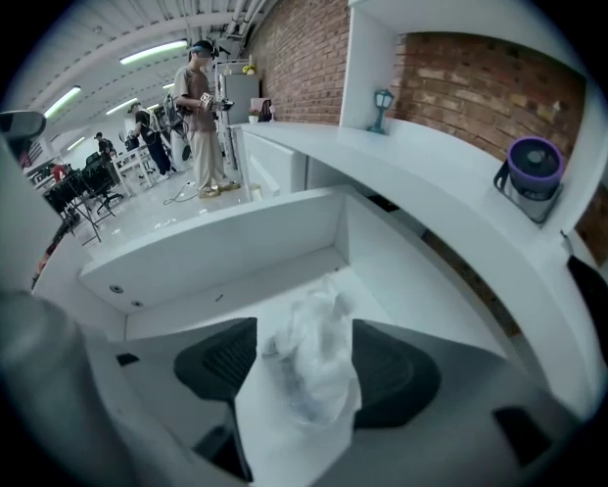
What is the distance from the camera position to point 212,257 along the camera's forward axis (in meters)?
0.120

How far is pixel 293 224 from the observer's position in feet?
0.458

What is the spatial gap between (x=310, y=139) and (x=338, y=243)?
0.396 feet

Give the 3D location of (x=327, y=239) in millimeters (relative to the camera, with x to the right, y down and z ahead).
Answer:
(29, -5, 179)

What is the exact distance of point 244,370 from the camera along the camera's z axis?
68mm

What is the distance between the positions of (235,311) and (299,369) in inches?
3.14

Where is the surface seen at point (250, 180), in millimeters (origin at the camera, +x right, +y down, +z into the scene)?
(-179, -208, 456)

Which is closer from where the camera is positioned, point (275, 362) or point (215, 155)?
point (275, 362)

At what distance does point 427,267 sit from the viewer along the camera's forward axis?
8.4 centimetres

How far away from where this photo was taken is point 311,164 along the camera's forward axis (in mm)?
129

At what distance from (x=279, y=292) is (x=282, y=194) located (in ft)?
0.425

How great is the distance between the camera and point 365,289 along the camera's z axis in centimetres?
15.0

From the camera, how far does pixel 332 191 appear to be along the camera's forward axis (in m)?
0.140

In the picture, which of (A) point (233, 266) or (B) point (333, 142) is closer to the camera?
(B) point (333, 142)

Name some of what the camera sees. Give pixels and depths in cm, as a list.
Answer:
- open white drawer (235, 237): 11.9 cm

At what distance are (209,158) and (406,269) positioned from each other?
1765 millimetres

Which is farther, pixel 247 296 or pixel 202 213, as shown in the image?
pixel 202 213

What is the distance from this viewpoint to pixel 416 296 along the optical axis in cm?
9.5
